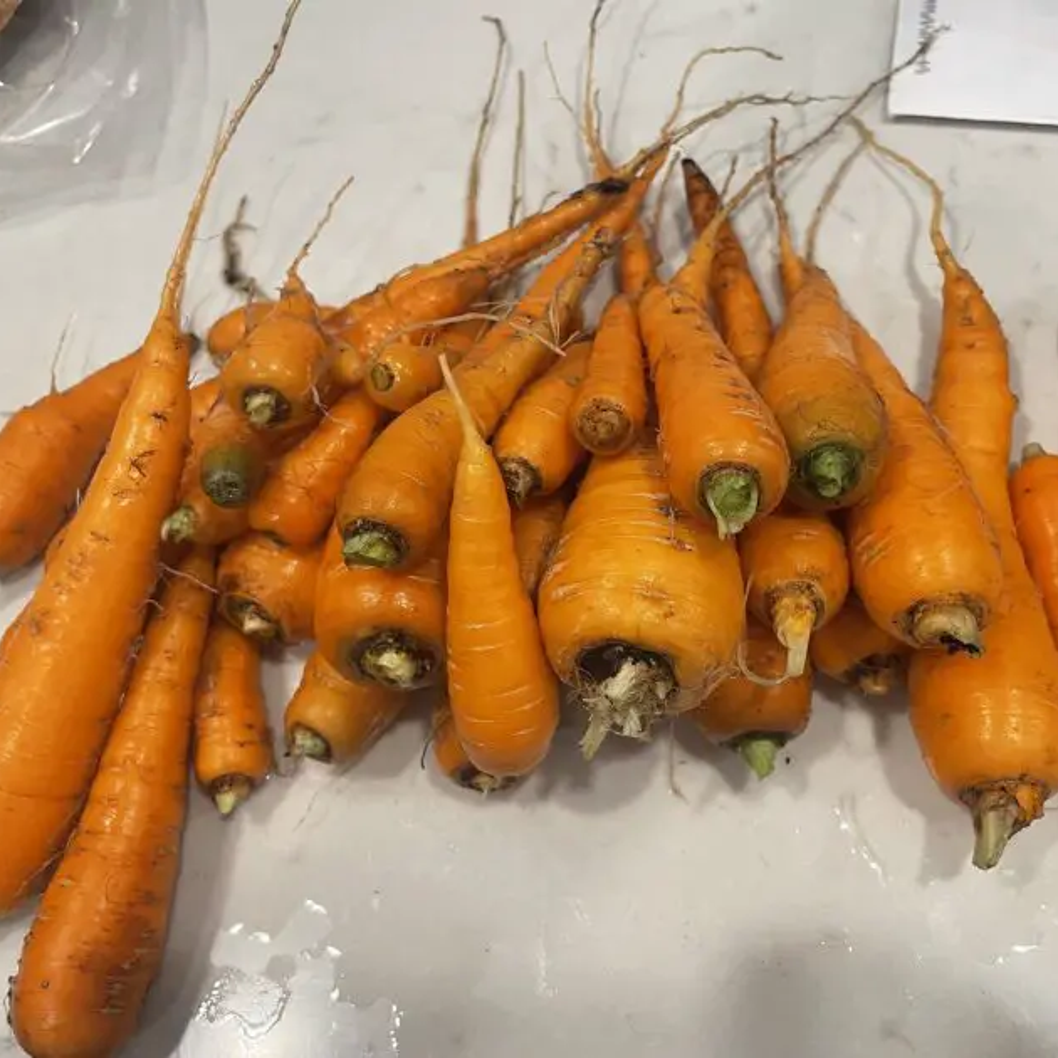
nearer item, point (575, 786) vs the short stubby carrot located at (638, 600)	the short stubby carrot located at (638, 600)
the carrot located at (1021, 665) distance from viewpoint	42.6 cm
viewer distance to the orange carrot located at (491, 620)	40.9 cm
